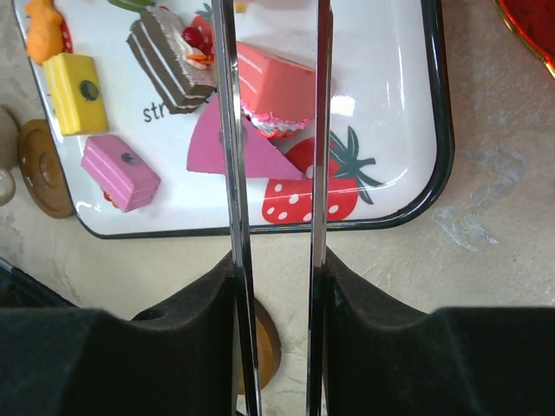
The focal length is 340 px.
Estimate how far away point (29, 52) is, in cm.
30.7
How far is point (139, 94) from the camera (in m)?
0.285
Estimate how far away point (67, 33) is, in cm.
30.6
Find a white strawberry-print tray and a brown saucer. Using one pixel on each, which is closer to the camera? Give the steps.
White strawberry-print tray: pixel (392, 136), depth ≈ 19.7 cm
Brown saucer: pixel (39, 162), depth ≈ 37.9 cm
Comparison: 19.7 < 37.9
Closer to the camera: white strawberry-print tray
